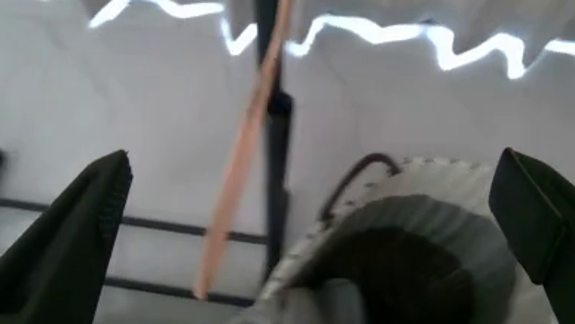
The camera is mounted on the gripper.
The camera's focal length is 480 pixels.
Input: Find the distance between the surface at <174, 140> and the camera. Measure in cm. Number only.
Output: 119.1
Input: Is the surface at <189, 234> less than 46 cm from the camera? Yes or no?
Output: no
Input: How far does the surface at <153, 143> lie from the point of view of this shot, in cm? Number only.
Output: 118.6
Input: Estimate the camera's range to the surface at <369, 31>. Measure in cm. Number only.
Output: 130.5
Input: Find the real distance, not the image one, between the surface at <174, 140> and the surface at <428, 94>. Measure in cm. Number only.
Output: 65.6
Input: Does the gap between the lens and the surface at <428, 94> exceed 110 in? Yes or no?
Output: no
